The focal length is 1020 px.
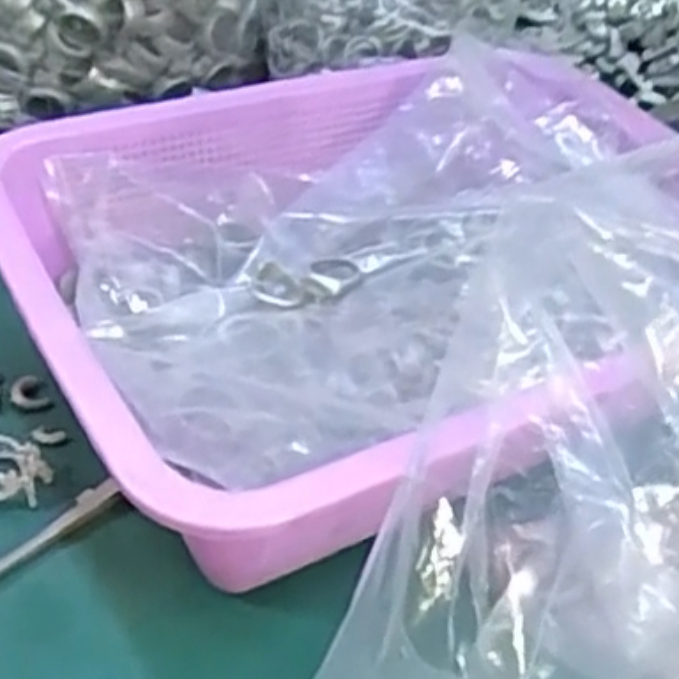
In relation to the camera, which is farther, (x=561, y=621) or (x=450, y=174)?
(x=450, y=174)

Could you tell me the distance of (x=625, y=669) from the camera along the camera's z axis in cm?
30.9

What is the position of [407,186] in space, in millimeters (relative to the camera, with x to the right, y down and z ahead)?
(31, -70, 462)

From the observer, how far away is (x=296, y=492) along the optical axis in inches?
11.13

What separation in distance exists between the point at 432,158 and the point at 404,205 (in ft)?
0.09

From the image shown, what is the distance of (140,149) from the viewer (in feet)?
1.41

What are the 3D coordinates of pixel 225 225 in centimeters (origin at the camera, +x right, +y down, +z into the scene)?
(-4.9, -5.0, 44.3)

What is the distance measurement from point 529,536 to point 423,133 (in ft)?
0.76

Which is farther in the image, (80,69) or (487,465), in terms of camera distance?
(80,69)

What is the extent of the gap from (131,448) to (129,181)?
165mm

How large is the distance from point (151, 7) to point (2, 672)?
336mm

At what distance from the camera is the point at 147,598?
0.35 meters

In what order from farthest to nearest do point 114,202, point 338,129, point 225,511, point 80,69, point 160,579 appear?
point 80,69
point 338,129
point 114,202
point 160,579
point 225,511

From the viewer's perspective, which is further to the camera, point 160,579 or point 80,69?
point 80,69

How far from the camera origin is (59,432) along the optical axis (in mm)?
398

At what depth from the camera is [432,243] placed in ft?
1.44

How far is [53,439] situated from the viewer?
15.65 inches

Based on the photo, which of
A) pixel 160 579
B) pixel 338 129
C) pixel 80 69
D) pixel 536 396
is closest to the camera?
pixel 536 396

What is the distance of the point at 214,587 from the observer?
1.148 feet

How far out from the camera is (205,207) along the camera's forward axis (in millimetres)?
437

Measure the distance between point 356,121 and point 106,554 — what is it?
231 mm

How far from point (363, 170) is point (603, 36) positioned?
1.061ft

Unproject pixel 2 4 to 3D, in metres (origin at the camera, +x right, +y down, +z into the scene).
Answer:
(-0.170, -0.169, 0.511)
